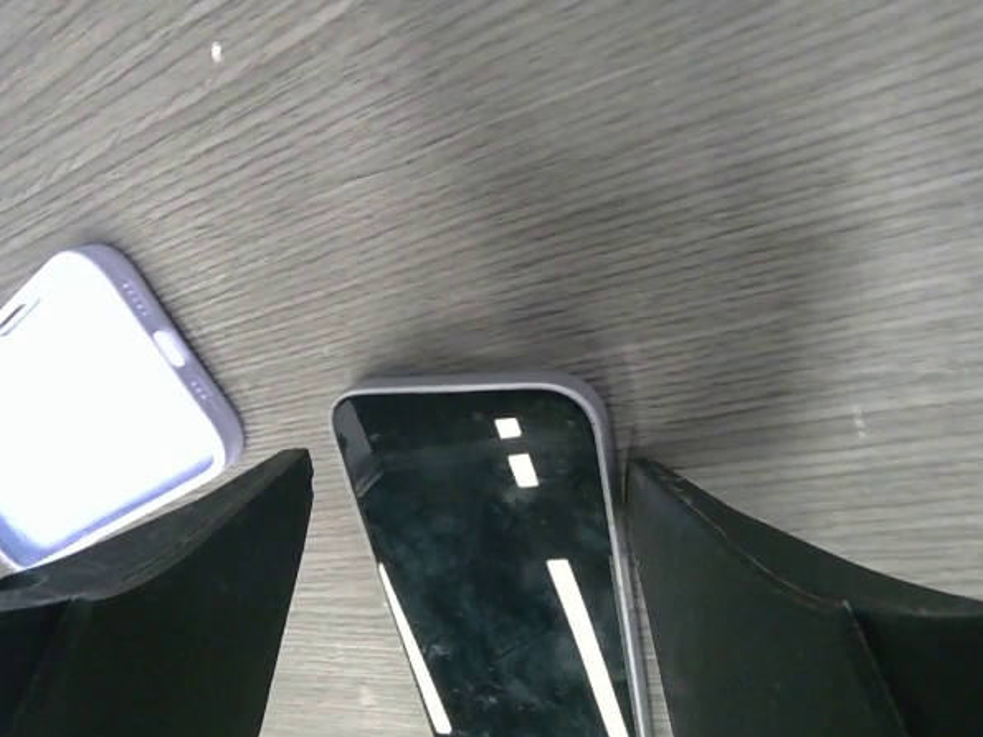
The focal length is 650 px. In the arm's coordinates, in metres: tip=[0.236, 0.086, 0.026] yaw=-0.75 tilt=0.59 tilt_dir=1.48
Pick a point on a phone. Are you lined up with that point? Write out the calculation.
Phone: pixel (481, 478)
Spot straight below the gripper: (476, 461)
Error right in the image ≈ 0.001 m
Error up in the image ≈ -0.004 m
Image right, in the arm's axes = (cos(yaw), sin(yaw)) = (cos(-0.75), sin(-0.75)) = (0.732, -0.682)
Image up, in the arm's axes = (-sin(yaw), cos(yaw)) = (0.682, 0.732)
Move = error right * image right + error up * image up = 0.001 * (0.732, -0.682) + (-0.004) * (0.682, 0.732) = (-0.002, -0.004) m
Target = tip + move = (0.236, 0.086) + (-0.002, -0.004) = (0.234, 0.082) m
Length of the move = sqrt((-0.002)^2 + (-0.004)^2) = 0.004 m
Lined up (within 0.02 m)? 0.004 < 0.02, so yes
